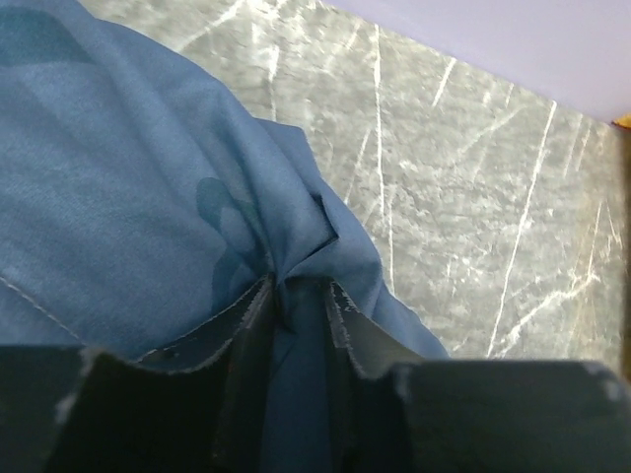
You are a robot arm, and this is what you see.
the pillowcase at (148, 197) horizontal offset from tool tip: left: 6.6 cm
the pillowcase at (148, 197) along-axis offset from fingertips: 3.8 cm
